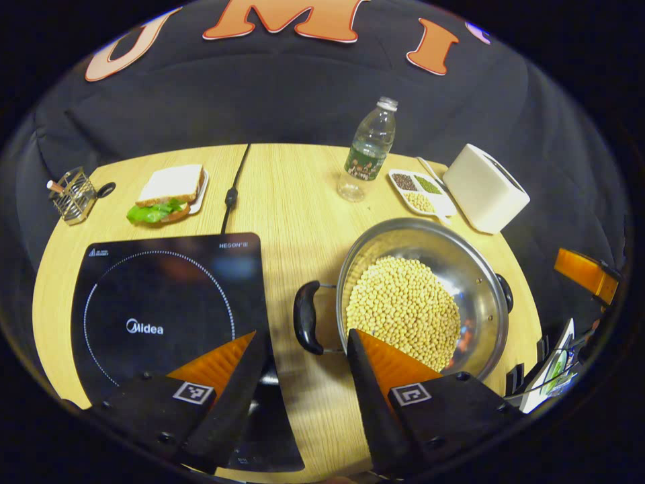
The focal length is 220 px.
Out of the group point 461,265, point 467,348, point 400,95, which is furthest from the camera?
point 400,95

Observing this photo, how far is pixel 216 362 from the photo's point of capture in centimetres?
9.0

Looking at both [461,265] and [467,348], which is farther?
[461,265]

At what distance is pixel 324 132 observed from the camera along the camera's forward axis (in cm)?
51.4

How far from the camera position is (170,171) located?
309mm

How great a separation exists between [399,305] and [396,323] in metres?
0.028

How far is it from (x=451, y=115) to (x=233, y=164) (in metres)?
0.637

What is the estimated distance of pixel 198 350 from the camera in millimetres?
149

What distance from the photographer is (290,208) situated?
34.0cm

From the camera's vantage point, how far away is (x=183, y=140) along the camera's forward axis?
436 millimetres

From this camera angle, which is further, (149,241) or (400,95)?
(400,95)

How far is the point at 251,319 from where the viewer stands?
0.597ft

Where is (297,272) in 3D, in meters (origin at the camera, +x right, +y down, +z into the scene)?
(-0.032, 0.045, 0.271)

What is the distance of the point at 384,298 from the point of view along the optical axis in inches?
9.96

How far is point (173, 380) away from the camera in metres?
0.057

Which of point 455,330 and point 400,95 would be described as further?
point 400,95

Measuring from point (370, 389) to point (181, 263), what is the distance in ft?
0.741

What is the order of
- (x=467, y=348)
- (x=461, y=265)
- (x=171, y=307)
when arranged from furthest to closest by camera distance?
(x=461, y=265)
(x=467, y=348)
(x=171, y=307)

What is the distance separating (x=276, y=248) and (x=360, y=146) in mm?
223

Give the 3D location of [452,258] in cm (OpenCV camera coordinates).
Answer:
(19.6, 2.7, 28.1)

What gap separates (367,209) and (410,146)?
39.2 centimetres

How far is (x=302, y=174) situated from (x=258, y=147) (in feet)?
0.527

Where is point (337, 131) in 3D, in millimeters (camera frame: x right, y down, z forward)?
(47, -342, 516)
